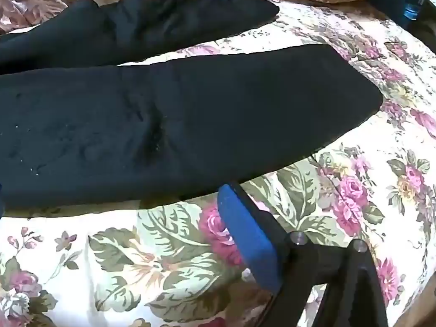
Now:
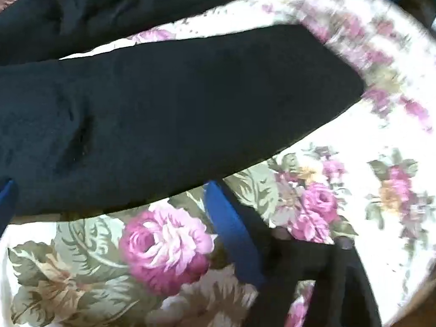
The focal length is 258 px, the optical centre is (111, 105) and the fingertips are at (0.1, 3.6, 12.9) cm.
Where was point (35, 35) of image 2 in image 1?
[92, 43]
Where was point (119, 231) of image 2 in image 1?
[197, 215]
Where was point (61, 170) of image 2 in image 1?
[137, 165]
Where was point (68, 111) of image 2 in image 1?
[137, 113]
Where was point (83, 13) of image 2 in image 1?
[137, 26]
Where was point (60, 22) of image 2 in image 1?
[115, 33]
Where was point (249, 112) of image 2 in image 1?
[292, 117]
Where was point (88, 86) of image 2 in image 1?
[151, 91]
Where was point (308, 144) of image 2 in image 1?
[339, 145]
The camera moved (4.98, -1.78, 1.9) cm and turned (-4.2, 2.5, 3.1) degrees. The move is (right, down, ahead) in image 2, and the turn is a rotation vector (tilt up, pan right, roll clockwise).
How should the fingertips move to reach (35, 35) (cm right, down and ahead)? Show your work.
Same point in image 1: (92, 43)
Lens distortion: too large to triangulate
Depth ≈ 30.3 cm
Right of the camera ≈ -9.4 cm
Down from the camera ≈ -8.6 cm
From the fingertips = (right, down, depth) - fingertips = (-9.4, -8.6, 30.3) - (0.1, 3.6, 12.9) = (-9.5, -12.2, 17.4) cm
Between the fingers? no
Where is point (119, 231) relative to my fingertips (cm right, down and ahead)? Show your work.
Same point in image 1: (197, 215)
Lens distortion: too large to triangulate
Depth ≈ 14.4 cm
Right of the camera ≈ 0.5 cm
Down from the camera ≈ 7.7 cm
From the fingertips = (right, down, depth) - fingertips = (0.5, 7.7, 14.4) - (0.1, 3.6, 12.9) = (0.4, 4.1, 1.5) cm
Between the fingers? no
